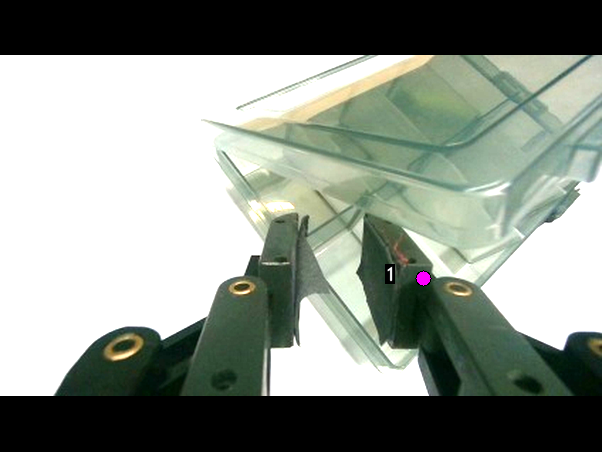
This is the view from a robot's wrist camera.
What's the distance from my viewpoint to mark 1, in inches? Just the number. 3.1
